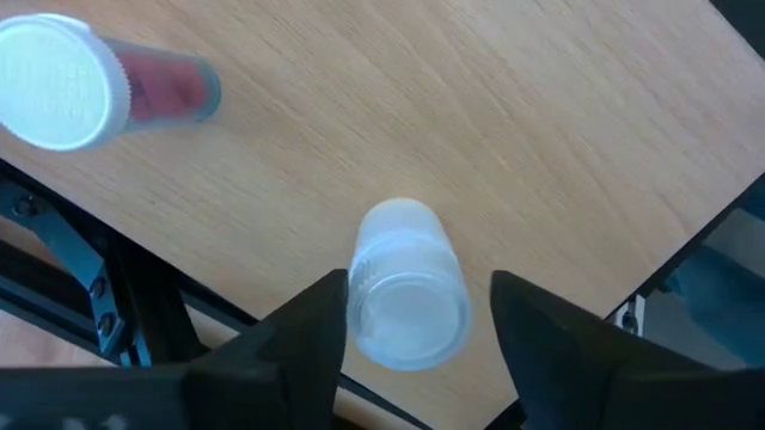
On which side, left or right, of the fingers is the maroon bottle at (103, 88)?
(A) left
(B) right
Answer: (A) left
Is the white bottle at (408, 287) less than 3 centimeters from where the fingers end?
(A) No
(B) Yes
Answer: (B) Yes
